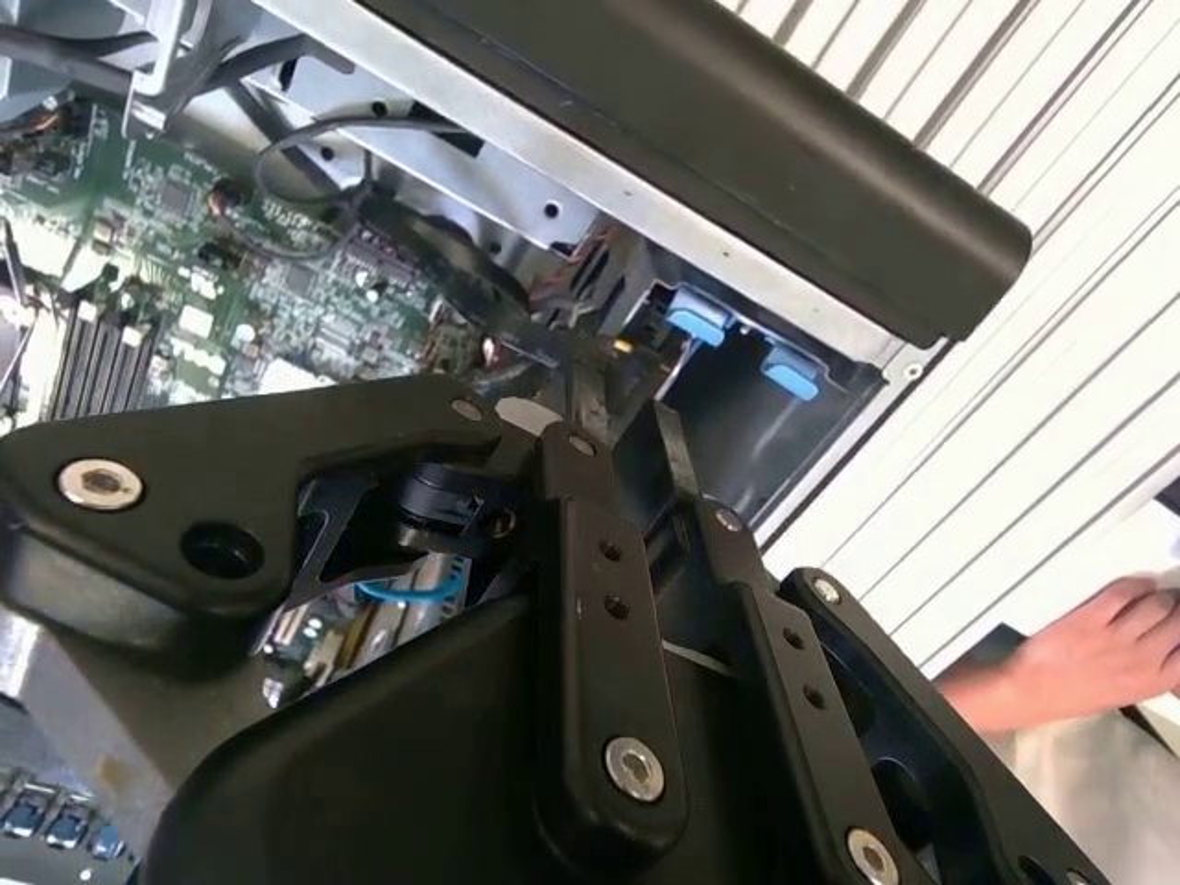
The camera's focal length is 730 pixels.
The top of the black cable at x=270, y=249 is 2.0 centimeters above the table.
